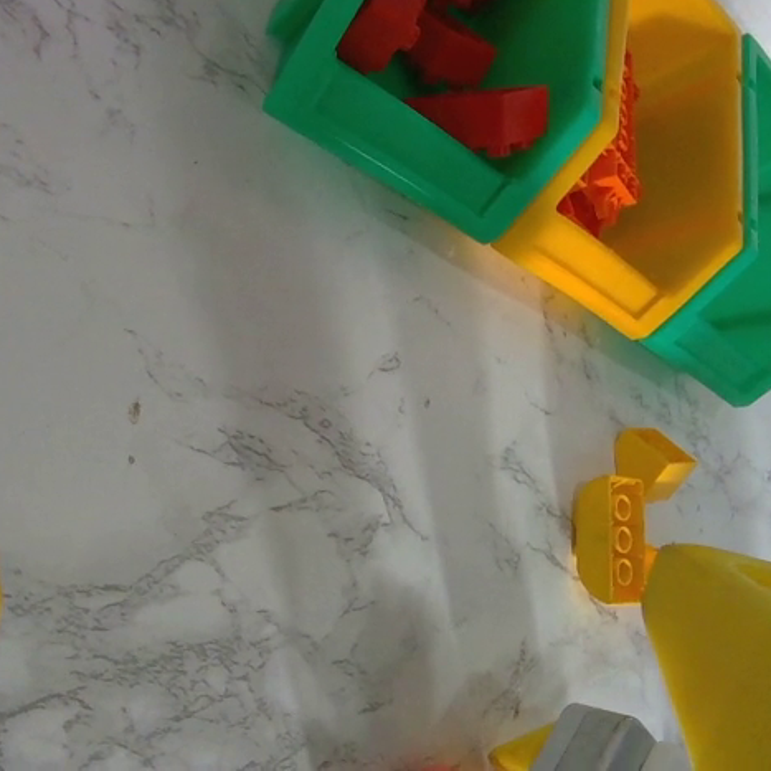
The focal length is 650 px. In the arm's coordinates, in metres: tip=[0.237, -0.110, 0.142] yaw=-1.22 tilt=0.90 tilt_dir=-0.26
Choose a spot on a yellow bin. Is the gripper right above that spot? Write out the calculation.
Yellow bin: at (672, 241)
Going straight down, the gripper lands at: (71, 524)
Offset right in the picture ≈ 0.284 m
Offset up in the picture ≈ 0.144 m
Picture right, in the arm's axes = (cos(yaw), sin(yaw)) = (cos(-1.22), sin(-1.22)) = (0.344, -0.939)
Picture up, in the arm's axes = (-sin(yaw), cos(yaw)) = (0.939, 0.344)
Move = offset right × picture right + offset up × picture up = 0.284 × (0.344, -0.939) + 0.144 × (0.939, 0.344) = (0.233, -0.217) m
Target = tip + move = (0.237, -0.110) + (0.233, -0.217) = (0.470, -0.327) m
Distance to move = √(0.233² + (-0.217)²) = 0.318 m
Lined up (within 0.02 m)? 0.318 ≥ 0.02, so no
